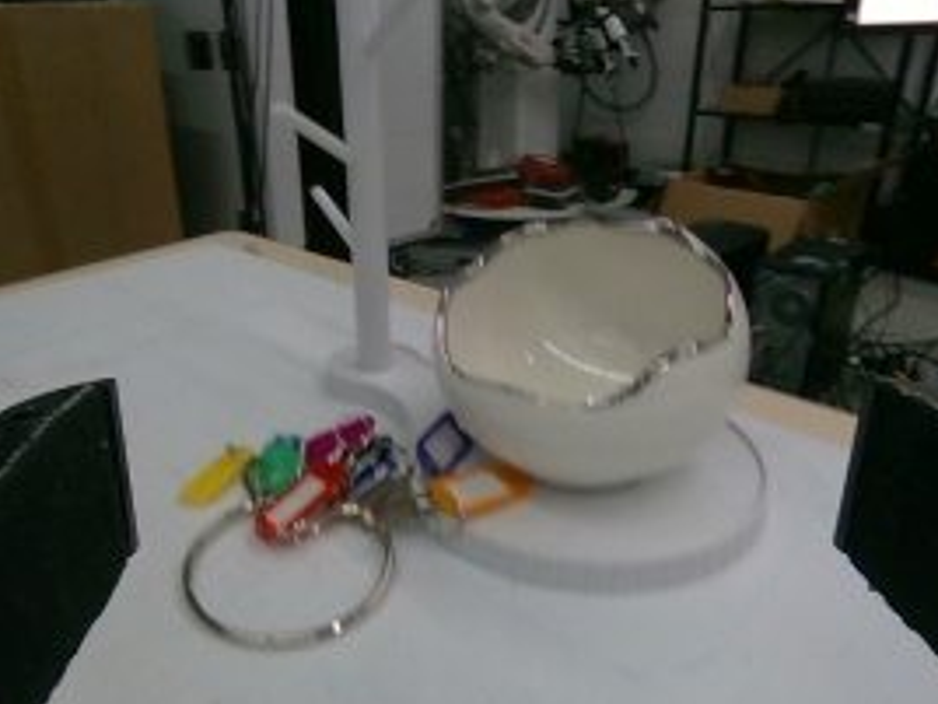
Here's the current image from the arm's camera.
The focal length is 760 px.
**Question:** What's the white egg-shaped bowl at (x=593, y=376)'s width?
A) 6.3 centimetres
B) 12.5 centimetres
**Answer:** B) 12.5 centimetres

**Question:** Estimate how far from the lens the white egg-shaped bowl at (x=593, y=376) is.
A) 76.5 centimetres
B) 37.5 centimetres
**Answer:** B) 37.5 centimetres

